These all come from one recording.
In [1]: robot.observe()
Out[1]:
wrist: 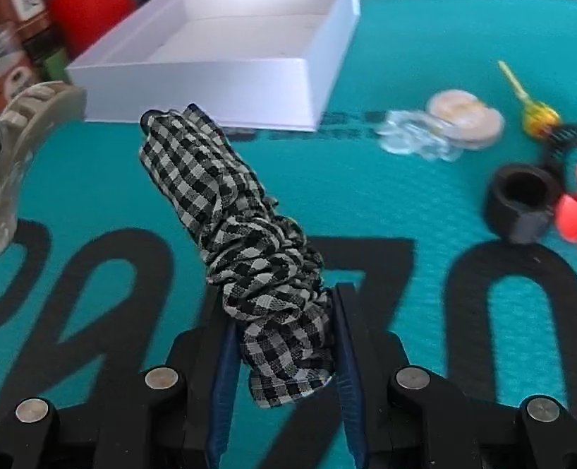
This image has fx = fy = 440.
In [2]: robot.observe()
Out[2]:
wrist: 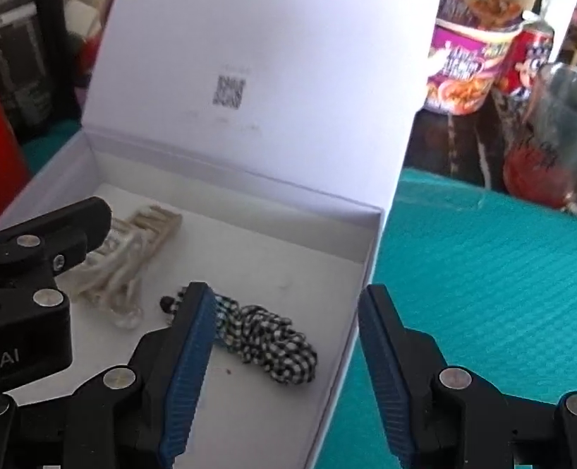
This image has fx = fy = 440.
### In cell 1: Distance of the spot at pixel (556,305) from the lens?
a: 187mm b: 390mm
a

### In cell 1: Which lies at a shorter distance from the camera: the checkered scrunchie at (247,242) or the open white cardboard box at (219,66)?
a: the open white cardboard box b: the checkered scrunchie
b

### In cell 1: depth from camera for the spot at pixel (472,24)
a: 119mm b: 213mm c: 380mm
c

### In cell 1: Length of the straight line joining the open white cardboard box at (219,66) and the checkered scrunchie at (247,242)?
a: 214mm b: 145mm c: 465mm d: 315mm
a

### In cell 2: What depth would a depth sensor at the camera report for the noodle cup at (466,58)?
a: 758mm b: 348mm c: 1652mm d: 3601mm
b

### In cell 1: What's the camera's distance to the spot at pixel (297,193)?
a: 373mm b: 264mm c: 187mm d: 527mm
b

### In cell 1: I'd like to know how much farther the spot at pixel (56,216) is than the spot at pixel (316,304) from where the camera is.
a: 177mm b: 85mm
a

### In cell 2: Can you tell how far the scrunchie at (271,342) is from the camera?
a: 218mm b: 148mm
a

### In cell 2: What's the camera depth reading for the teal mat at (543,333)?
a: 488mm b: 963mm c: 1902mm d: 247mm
d

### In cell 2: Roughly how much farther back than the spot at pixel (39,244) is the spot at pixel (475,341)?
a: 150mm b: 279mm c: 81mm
a

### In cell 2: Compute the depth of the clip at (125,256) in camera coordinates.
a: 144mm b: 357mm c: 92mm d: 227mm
d

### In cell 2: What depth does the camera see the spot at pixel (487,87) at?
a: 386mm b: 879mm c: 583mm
a

